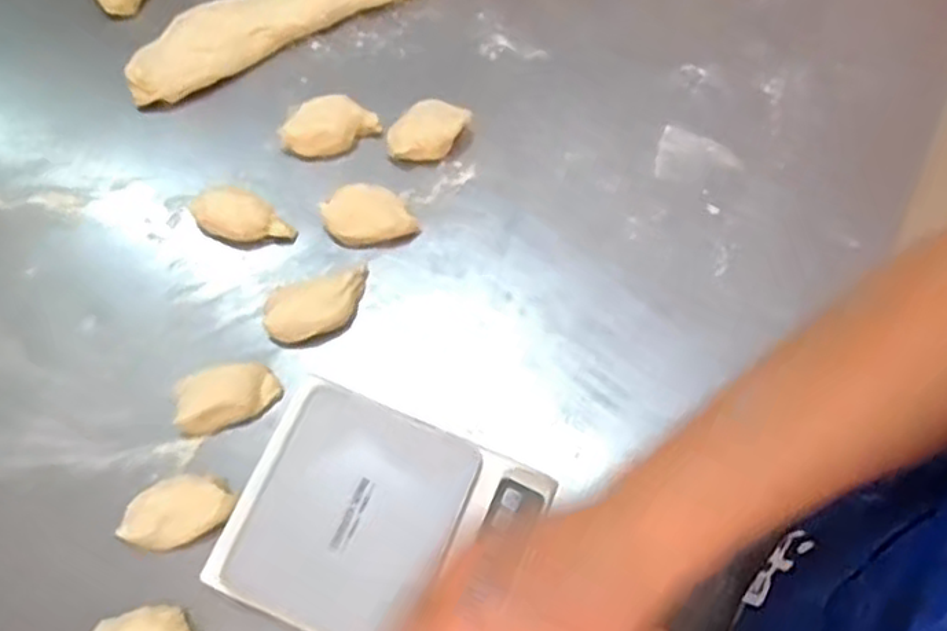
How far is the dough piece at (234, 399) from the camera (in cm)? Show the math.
Endpoints: (174, 420), (280, 381)
Physical size ≈ 7.8 cm
Size in pixels = √((280 - 174)² + (420 - 381)²) = 113 px
Focal length ≈ 840 px
Depth = focal length × physical size / size in pixels = 840 × 7.8 / 113 = 58.0 cm
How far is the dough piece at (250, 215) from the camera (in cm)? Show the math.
Endpoints: (197, 226), (292, 226)
Physical size ≈ 7.0 cm
Size in pixels = 292 - 197 = 95 px
Depth = focal length × physical size / size in pixels = 840 × 7.0 / 95 = 61.9 cm
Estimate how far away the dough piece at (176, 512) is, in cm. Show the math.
Endpoints: (118, 538), (226, 484)
Physical size ≈ 7.9 cm
Size in pixels = √((226 - 118)² + (538 - 484)²) = 121 px
Depth = focal length × physical size / size in pixels = 840 × 7.9 / 121 = 54.8 cm
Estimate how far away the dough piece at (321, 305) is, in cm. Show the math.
Endpoints: (262, 322), (363, 295)
Physical size ≈ 7.5 cm
Size in pixels = √((363 - 262)² + (322 - 295)²) = 105 px
Depth = focal length × physical size / size in pixels = 840 × 7.5 / 105 = 60.0 cm
